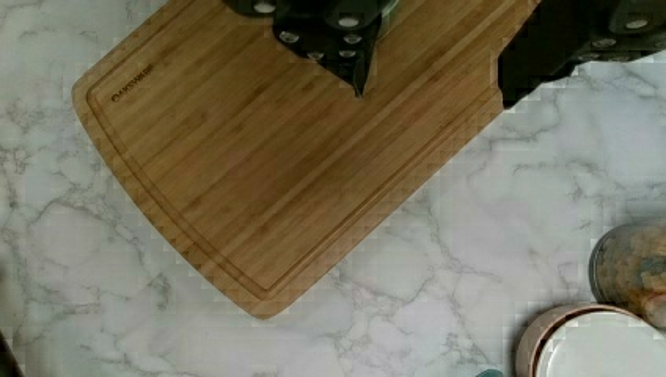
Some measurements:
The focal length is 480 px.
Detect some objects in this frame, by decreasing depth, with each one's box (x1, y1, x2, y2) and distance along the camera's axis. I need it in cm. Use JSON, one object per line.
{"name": "wooden cutting board", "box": [74, 0, 536, 319], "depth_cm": 44.1}
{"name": "glass jar", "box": [589, 218, 666, 328], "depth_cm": 39.3}
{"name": "white round lid container", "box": [536, 311, 666, 377], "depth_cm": 38.0}

